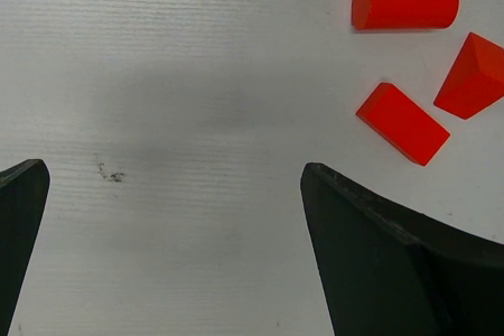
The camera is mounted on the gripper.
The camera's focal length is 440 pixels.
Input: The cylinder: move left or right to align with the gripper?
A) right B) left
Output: B
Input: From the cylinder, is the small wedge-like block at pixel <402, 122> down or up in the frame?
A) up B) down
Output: B
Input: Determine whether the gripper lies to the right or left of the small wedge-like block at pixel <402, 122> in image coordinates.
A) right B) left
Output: B
